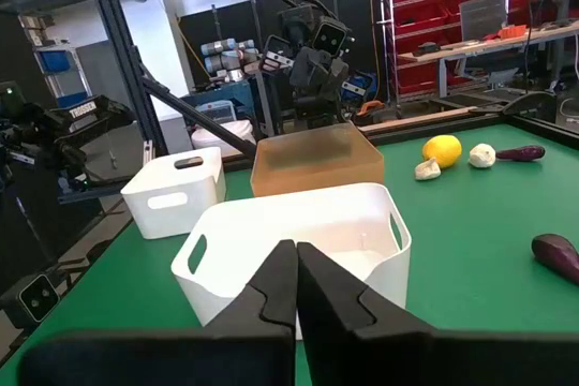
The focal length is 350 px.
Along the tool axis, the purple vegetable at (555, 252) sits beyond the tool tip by 0.169m.
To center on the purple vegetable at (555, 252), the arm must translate right.
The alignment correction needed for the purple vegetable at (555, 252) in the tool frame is 0.243m right and 0.098m down.
